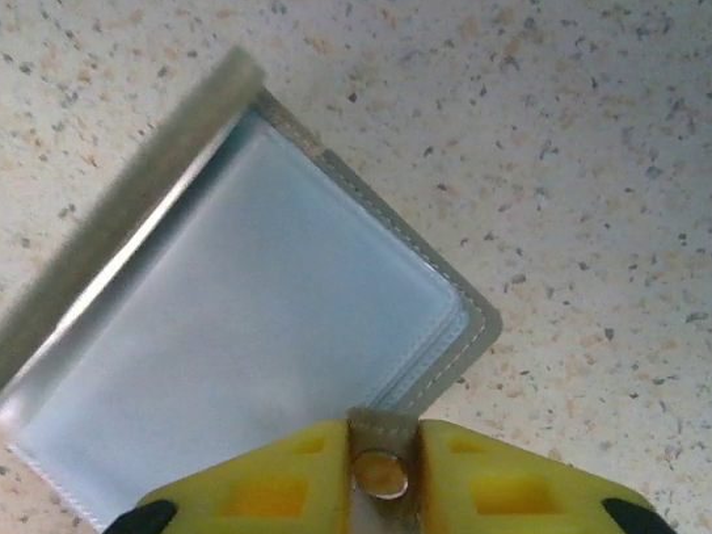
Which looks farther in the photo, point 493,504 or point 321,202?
point 321,202

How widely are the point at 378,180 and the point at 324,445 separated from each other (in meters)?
0.07

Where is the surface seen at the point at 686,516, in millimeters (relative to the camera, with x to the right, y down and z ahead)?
(84, 63, 127)

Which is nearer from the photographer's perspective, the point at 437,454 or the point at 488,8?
the point at 437,454

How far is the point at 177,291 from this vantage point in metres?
0.11

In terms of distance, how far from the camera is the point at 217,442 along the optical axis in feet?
0.38

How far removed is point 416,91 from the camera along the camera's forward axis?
120 mm

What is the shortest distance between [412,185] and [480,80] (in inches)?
1.15

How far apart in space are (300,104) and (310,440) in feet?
0.25

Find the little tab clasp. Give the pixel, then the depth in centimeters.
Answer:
[379,471], 8.6 centimeters

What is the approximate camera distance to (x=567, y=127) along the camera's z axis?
0.12 metres

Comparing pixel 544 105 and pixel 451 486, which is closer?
pixel 451 486

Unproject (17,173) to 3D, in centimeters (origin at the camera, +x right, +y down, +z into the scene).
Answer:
(-8.4, -2.3, 13.0)

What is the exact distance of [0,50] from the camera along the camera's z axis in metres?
0.13

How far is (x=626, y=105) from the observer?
116 millimetres

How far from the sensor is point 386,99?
12.0 cm

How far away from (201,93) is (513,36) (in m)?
0.07

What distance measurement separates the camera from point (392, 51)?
0.391ft
